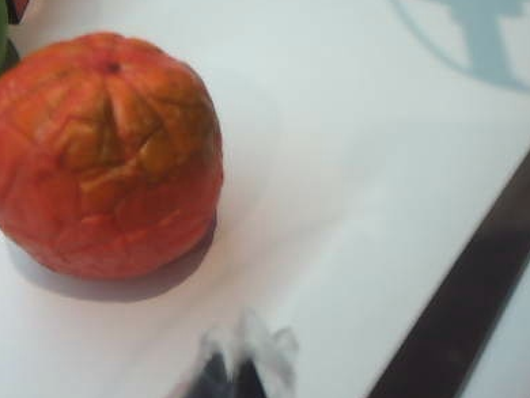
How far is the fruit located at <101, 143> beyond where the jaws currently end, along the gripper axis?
about 0.073 meters

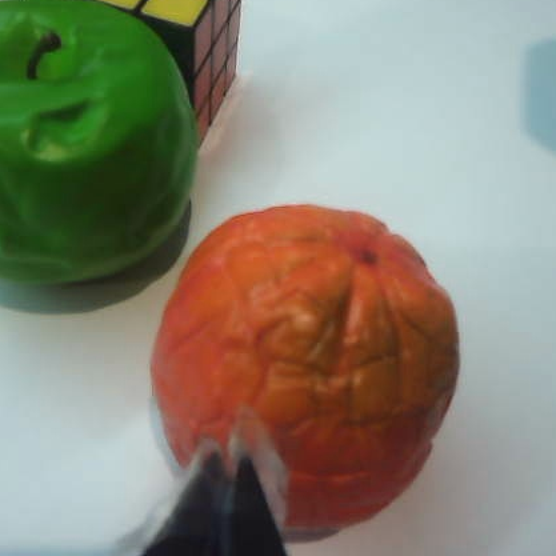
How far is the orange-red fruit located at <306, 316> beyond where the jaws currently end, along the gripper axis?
about 0.028 meters

